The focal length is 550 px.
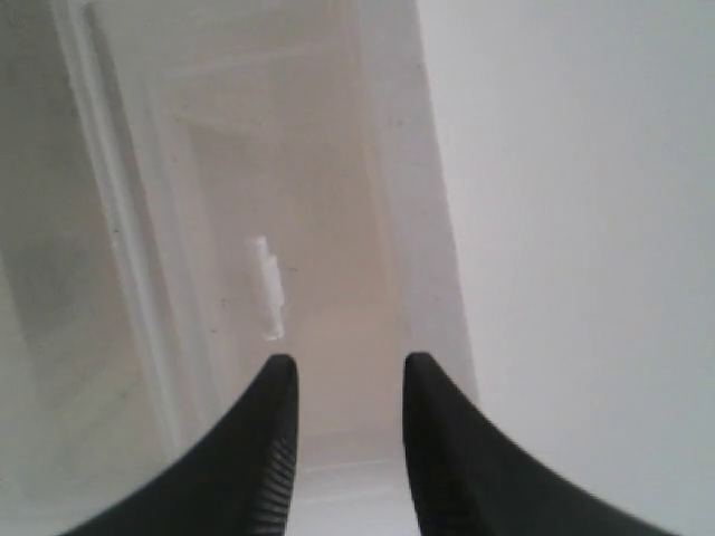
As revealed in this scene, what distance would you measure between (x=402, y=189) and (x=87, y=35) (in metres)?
0.096

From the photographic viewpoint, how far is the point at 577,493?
0.225 feet

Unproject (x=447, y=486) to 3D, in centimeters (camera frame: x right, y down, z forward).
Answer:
(1.3, 3.4, 7.8)

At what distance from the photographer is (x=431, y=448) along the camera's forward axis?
90 millimetres

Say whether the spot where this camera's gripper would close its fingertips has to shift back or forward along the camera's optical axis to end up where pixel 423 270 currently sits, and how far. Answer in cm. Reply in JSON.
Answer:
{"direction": "forward", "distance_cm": 3.6}

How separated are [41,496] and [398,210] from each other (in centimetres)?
14.3

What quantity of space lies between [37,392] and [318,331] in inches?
3.58

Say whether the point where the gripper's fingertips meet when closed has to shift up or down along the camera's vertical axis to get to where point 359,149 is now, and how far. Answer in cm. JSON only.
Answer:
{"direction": "up", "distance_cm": 5.9}

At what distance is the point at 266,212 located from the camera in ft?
0.542

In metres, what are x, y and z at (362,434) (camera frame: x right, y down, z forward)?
(0.002, 0.058, 0.168)

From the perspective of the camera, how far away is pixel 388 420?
0.165 m

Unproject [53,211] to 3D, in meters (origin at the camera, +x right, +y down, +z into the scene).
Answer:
(-0.089, -0.010, 0.163)

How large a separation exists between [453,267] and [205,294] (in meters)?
0.074

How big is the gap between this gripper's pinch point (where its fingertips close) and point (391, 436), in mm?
53

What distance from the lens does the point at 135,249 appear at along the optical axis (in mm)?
161

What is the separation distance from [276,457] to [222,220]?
0.304 feet

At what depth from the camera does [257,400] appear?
0.309 ft

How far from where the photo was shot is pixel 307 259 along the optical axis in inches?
6.47

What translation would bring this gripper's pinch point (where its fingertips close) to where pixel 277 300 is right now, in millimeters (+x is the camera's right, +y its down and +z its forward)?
(-23, -15, 44)

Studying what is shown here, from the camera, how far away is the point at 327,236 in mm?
162

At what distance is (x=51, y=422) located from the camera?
17.6cm

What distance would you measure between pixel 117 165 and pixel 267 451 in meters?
0.109
